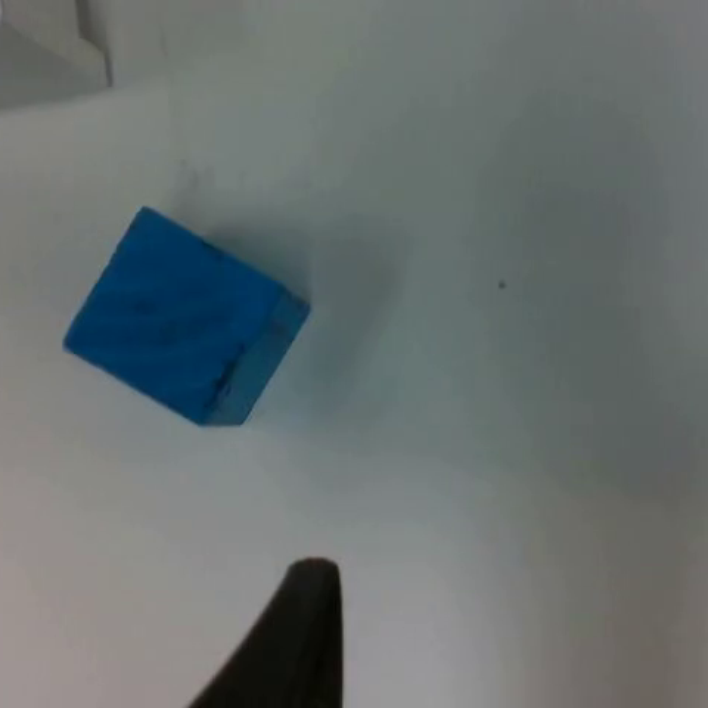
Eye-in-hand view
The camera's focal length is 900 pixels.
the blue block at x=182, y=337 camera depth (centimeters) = 26.1
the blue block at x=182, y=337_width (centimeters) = 6.4
